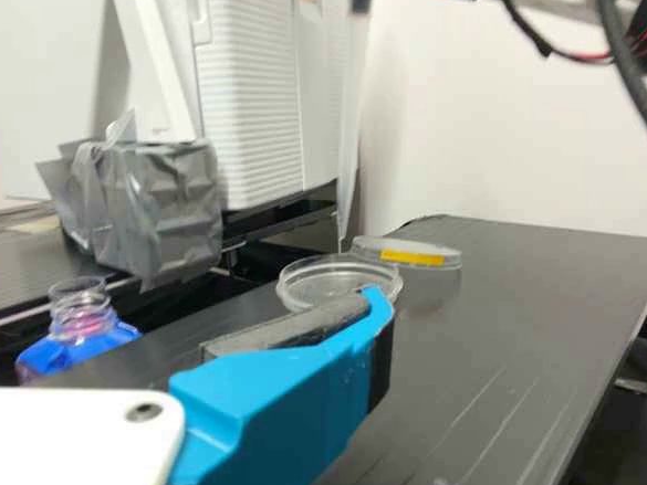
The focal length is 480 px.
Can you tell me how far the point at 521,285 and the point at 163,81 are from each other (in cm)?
34.0

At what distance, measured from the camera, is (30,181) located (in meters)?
0.613

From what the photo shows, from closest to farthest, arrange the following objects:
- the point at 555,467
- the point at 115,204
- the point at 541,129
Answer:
the point at 555,467 < the point at 115,204 < the point at 541,129

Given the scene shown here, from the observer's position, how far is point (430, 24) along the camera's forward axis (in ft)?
2.209

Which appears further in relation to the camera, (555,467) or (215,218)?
(215,218)

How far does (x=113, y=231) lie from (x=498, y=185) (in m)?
0.501

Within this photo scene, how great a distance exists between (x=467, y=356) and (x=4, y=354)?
34.0 centimetres

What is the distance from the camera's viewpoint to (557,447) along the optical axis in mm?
194

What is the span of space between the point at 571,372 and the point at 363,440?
116mm

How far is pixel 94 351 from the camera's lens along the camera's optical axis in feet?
1.022

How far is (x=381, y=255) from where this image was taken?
0.379 m

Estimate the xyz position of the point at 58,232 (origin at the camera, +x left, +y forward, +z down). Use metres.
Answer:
(0.344, 0.629, -0.013)

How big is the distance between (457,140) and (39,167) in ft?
1.730

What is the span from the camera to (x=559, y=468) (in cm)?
18.4

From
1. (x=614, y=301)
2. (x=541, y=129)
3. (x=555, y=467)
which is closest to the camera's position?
(x=555, y=467)

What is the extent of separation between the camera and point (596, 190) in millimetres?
613

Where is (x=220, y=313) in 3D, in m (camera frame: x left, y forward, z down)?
(0.073, 0.342, 0.050)

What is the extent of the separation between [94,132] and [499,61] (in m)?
0.510

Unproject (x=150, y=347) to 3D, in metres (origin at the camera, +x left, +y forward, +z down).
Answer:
(0.105, 0.296, 0.064)

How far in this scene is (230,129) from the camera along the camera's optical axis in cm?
46.9

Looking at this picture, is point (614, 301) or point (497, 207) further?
point (497, 207)

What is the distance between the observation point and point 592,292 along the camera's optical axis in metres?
0.347

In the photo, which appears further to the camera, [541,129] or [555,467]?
[541,129]
